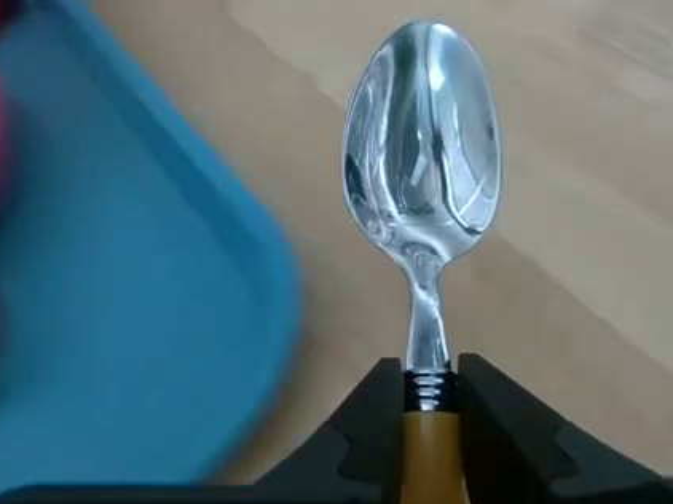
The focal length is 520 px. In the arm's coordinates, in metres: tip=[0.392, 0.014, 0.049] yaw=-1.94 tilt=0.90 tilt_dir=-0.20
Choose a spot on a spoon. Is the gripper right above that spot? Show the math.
Spoon: at (423, 160)
Going straight down, the gripper lands at: (421, 376)
Gap right in the image ≈ 0.004 m
Gap up in the image ≈ 0.045 m
Image right, in the arm's axes = (cos(yaw), sin(yaw)) = (cos(-1.94), sin(-1.94)) = (-0.361, -0.933)
Image up, in the arm's axes = (-sin(yaw), cos(yaw)) = (0.933, -0.361)
Move = gap right * image right + gap up * image up = 0.004 * (-0.361, -0.933) + 0.045 * (0.933, -0.361) = (0.041, -0.020) m
Goal = tip + move = (0.392, 0.014) + (0.041, -0.020) = (0.433, -0.006) m
Length of the move = sqrt(0.041^2 + (-0.020)^2) = 0.046 m
Lined up (within 0.02 m)? 0.046 >= 0.02, so no
